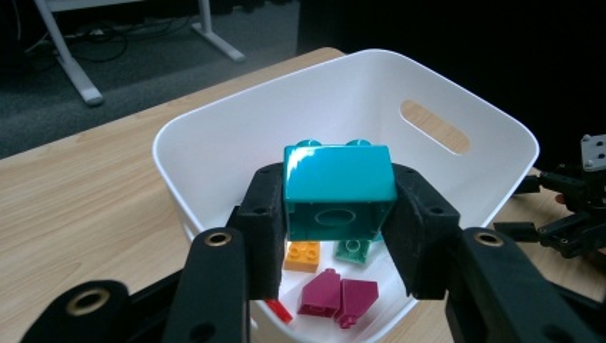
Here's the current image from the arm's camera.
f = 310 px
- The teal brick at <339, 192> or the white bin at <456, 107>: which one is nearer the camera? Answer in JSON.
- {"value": "teal brick"}
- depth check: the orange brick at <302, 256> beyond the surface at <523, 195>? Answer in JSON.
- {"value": false}
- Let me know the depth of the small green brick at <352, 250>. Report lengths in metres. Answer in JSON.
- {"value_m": 0.302}
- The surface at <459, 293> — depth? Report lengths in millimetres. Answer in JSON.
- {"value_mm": 70}
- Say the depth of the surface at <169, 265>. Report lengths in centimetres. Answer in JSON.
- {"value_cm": 29.1}
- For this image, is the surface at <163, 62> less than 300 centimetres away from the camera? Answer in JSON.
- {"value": true}
